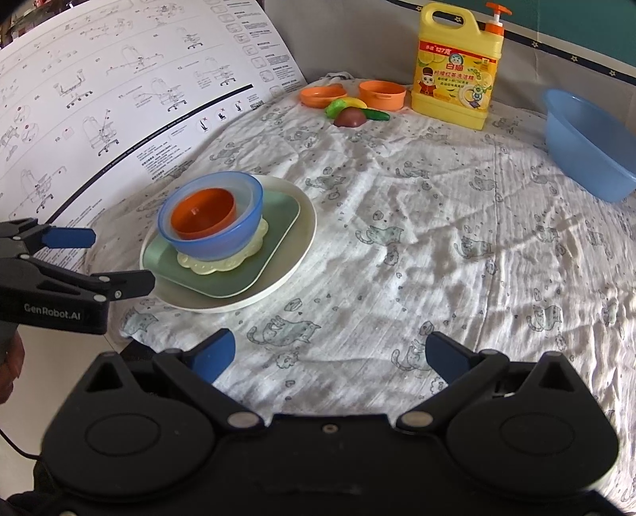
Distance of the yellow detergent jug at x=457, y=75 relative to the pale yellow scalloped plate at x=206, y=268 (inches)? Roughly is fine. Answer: 19 inches
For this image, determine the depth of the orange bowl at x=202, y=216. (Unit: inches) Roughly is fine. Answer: 11 inches
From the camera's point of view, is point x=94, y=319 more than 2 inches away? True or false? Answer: True
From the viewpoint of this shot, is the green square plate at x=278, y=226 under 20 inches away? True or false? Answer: True
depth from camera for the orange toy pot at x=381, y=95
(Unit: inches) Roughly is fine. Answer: 18 inches
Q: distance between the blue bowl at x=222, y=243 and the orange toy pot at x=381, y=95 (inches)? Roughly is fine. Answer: 16 inches
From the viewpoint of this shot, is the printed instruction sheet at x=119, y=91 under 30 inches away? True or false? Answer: True
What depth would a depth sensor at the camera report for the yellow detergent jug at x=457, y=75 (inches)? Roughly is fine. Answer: 16 inches
